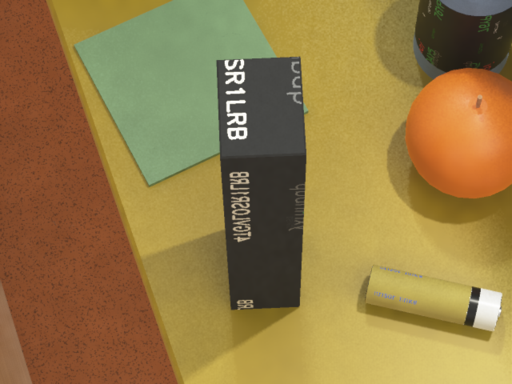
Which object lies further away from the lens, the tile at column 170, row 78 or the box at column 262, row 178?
the tile
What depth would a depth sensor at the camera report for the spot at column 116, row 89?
917 mm
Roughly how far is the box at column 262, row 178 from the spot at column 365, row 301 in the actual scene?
168 mm
